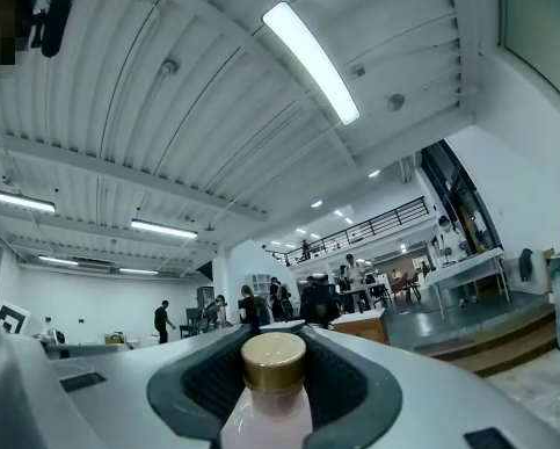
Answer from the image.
How much farther into the scene does the surface at (x=220, y=236) lie than the surface at (x=190, y=122)?

2.53 meters.

Has the surface at (x=244, y=82) got more than 2 meters of space between it and the camera? Return a boolean.

False

Depth check: which is nearer the camera, the surface at (x=289, y=166) or the surface at (x=180, y=114)?

The surface at (x=180, y=114).

How much distance separates the camera from the surface at (x=135, y=217)?

2.74 meters.

Tell me how far into the scene the surface at (x=337, y=86) sits, measured from the camera.

1.20 meters.

